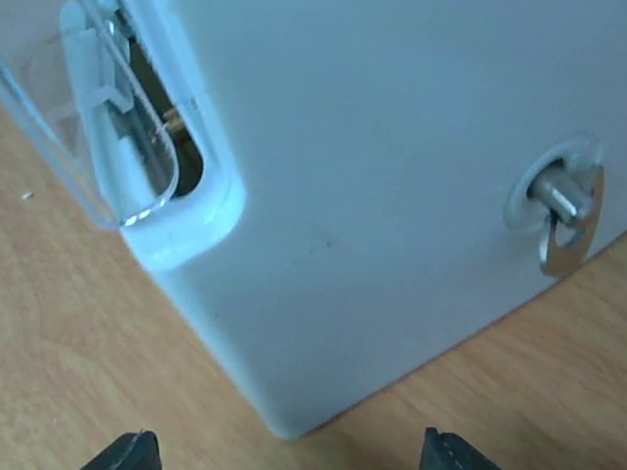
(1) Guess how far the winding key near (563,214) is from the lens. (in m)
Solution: 0.091 m
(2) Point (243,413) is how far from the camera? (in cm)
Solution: 13.0 cm
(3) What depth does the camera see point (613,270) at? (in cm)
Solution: 12.5 cm
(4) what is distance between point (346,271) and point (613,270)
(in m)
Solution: 0.070 m
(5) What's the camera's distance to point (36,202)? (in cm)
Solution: 18.8 cm
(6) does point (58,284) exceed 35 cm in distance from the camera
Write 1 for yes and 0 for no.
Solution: 0
